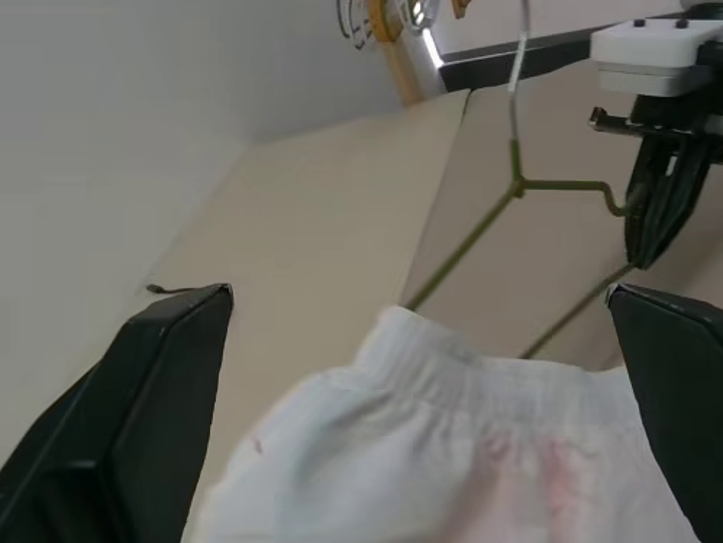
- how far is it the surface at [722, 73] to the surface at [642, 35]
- Around 5 centimeters, point to point.
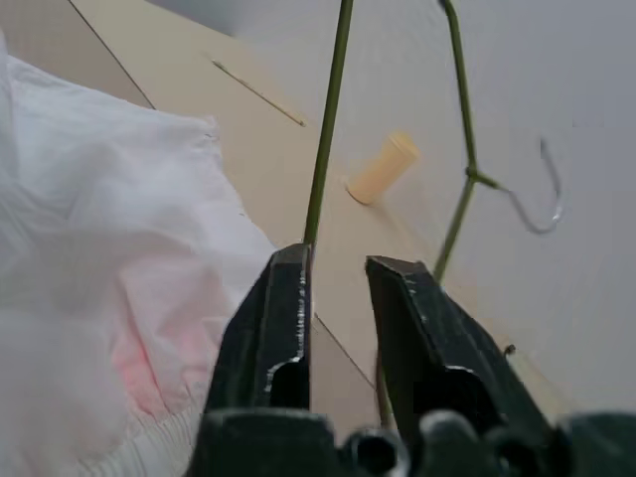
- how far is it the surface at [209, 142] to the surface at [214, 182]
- Around 6 centimeters, point to point.
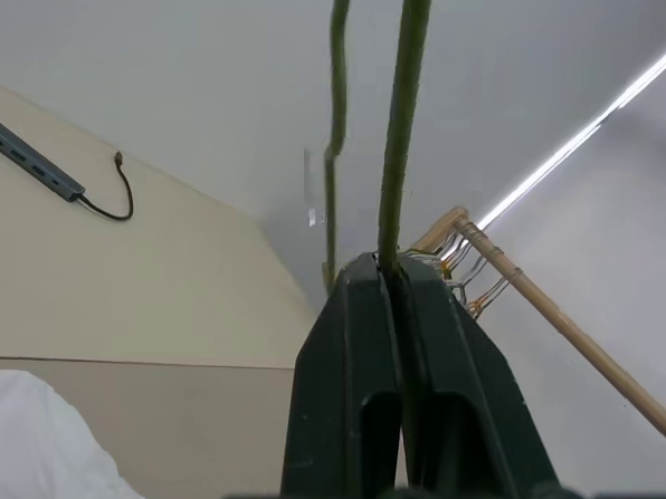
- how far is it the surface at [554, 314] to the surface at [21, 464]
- Around 73 centimeters, point to point.
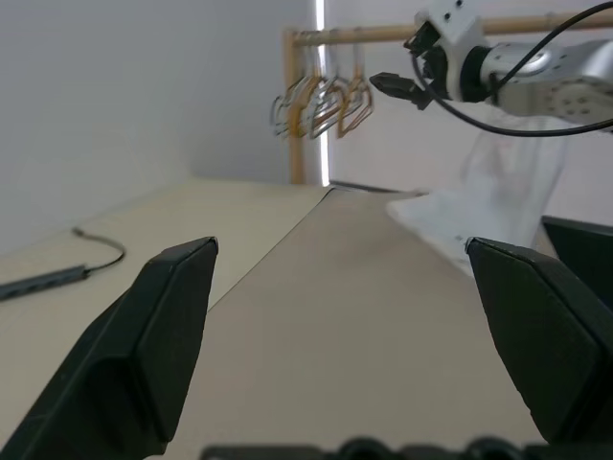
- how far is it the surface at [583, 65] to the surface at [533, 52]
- Around 5 centimeters, point to point.
